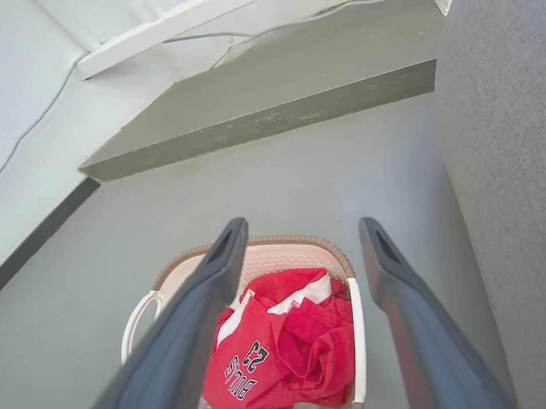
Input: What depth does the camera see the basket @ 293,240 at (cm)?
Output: The photo places the basket @ 293,240 at a depth of 34.1 centimeters.
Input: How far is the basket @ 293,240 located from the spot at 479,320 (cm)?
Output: The Euclidean distance from the basket @ 293,240 to the spot at 479,320 measures 25.1 centimeters.
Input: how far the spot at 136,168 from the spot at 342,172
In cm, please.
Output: Taking depth into account, the spot at 136,168 and the spot at 342,172 are 57.8 centimeters apart.
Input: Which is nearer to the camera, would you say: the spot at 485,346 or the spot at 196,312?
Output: Of the spot at 485,346 and the spot at 196,312, nearest the camera position is the spot at 196,312.
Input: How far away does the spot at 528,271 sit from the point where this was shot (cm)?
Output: The distance between the camera and the spot at 528,271 comes out to 16.5 centimeters.
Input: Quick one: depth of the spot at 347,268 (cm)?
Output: The depth of the spot at 347,268 is 28.9 centimeters.
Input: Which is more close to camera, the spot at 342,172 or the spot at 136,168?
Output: Between the spot at 342,172 and the spot at 136,168, the lens is nearest to the spot at 342,172.
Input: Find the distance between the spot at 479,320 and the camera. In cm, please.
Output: The camera sees the spot at 479,320 at a depth of 32.2 centimeters.
